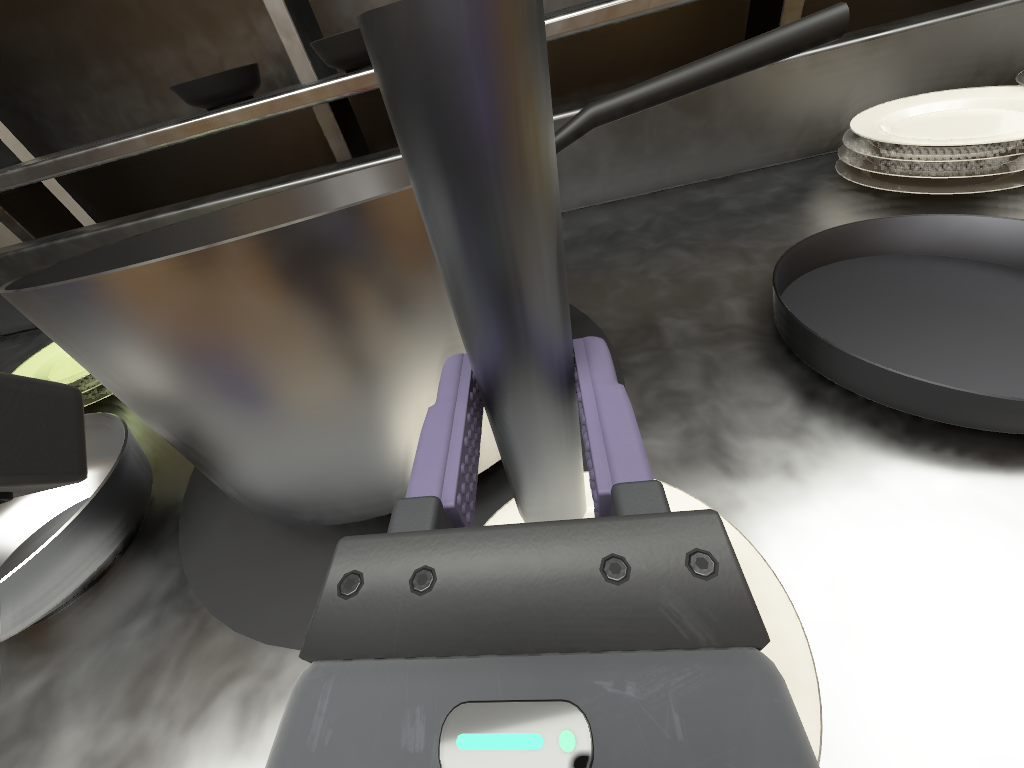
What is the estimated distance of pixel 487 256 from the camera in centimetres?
8.2

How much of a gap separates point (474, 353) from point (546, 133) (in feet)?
0.17

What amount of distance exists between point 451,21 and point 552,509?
143mm

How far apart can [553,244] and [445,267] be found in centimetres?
2.5

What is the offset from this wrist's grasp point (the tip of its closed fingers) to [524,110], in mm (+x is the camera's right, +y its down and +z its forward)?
(-3, -40, -63)

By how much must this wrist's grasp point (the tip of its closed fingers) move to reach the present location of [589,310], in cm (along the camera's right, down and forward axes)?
(10.7, -10.0, 43.3)

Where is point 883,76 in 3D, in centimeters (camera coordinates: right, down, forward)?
(65.4, -54.1, 68.5)

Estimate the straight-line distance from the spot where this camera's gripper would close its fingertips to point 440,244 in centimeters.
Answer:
5.5

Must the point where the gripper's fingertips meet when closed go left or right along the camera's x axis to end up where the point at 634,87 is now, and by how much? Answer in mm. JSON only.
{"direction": "right", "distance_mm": 93}

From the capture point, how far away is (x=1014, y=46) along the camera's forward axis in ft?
2.17

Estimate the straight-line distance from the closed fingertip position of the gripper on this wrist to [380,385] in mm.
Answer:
146

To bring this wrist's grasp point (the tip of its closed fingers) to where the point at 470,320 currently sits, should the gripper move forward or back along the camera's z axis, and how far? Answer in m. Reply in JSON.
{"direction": "back", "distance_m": 0.034}

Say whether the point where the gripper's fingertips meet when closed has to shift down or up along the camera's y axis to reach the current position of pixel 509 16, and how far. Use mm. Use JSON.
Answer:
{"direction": "up", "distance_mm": 49}

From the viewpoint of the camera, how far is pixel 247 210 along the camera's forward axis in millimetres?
503

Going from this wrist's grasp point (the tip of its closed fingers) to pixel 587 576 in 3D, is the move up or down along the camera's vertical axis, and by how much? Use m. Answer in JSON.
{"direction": "down", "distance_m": 0.037}

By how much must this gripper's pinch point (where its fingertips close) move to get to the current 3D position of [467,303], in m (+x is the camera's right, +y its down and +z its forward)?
(-0.015, -0.013, -0.037)

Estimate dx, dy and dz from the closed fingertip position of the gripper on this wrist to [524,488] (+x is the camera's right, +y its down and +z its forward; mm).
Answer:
(0, 46, 17)

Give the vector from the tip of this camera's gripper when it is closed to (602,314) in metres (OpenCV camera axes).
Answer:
(0.123, -0.092, 0.420)

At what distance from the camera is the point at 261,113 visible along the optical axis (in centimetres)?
70.4

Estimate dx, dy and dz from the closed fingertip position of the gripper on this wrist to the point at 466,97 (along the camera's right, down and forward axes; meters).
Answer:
(-0.012, -0.040, -0.067)
